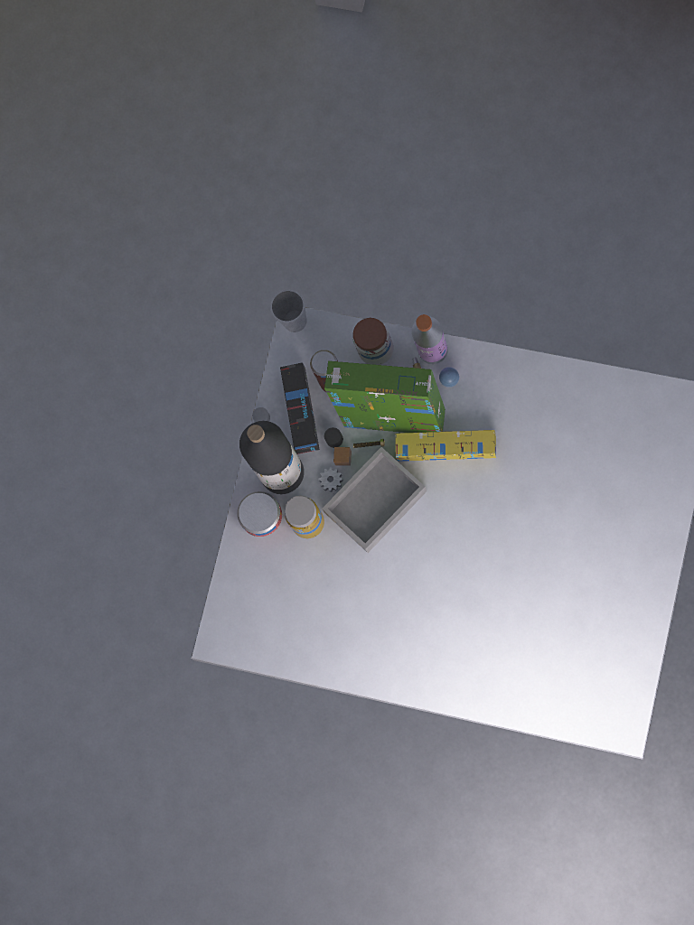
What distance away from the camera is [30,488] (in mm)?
5553

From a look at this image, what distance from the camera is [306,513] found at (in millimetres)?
4366

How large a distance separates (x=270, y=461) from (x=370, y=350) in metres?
0.334

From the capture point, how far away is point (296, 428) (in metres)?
4.482

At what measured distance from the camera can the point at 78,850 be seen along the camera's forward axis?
5.321 metres

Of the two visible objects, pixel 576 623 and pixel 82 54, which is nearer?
pixel 576 623

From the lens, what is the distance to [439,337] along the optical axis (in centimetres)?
439.3

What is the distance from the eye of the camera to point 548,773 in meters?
5.219

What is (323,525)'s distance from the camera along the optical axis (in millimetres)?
4460

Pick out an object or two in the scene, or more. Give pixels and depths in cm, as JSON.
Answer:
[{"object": "jar", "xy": [372, 341], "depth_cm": 443.4}, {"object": "box", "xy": [385, 397], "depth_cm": 425.0}]

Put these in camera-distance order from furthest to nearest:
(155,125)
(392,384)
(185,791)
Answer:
(155,125) → (185,791) → (392,384)

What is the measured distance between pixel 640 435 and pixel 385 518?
0.520 m

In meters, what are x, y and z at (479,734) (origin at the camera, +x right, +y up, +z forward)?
(0.305, -0.628, 5.262)

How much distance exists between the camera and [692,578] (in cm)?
528.4

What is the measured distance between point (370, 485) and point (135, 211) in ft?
4.946

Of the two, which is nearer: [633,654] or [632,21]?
[633,654]

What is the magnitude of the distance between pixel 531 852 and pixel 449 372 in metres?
1.298

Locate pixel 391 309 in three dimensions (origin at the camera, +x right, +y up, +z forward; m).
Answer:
(0.109, 0.372, 5.541)
